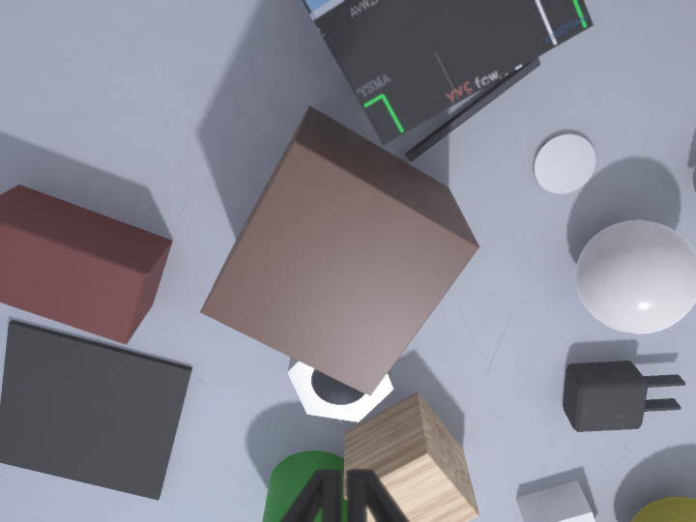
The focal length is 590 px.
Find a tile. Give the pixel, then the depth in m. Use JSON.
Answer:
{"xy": [89, 410], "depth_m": 0.274}

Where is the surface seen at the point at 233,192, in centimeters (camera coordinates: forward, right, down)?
(23.5, -4.5, -2.7)

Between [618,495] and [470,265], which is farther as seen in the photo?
[618,495]

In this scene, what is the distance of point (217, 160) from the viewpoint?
0.755 ft

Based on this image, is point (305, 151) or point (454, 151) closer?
point (305, 151)

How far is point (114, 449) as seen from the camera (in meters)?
0.28

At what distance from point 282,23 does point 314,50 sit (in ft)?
0.05

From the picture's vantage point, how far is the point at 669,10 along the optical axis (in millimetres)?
208

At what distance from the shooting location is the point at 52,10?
8.23 inches

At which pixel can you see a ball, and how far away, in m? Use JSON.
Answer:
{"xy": [637, 276], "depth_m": 0.205}

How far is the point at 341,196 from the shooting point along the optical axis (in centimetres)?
17.0

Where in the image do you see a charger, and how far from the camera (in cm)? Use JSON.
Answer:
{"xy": [612, 395], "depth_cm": 24.9}

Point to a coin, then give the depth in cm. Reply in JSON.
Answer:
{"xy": [564, 163], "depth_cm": 22.7}

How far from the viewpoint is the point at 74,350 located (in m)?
0.26

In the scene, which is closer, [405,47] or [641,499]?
[405,47]

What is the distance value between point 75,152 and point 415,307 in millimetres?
145

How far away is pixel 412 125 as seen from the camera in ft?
0.53

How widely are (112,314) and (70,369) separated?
0.218ft

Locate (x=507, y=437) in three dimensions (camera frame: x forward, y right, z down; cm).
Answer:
(28.2, 7.6, 8.4)

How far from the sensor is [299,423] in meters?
0.28

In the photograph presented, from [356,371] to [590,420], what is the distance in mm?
122

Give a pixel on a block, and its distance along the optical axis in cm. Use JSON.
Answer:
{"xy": [341, 255], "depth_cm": 17.8}
